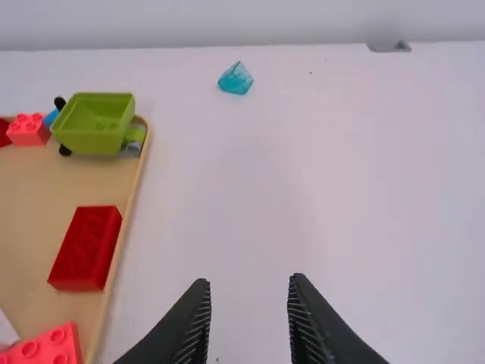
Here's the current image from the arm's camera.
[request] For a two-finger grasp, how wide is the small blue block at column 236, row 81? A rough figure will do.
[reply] approx. 38 millimeters
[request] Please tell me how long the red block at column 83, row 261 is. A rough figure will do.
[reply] approx. 66 millimeters
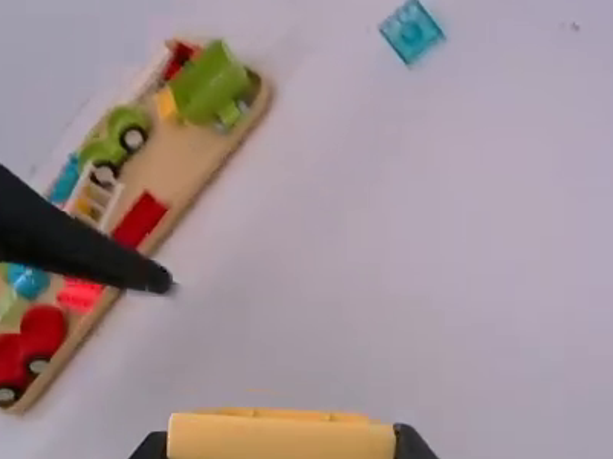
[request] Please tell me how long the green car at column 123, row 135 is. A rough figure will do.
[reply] approx. 84 millimeters
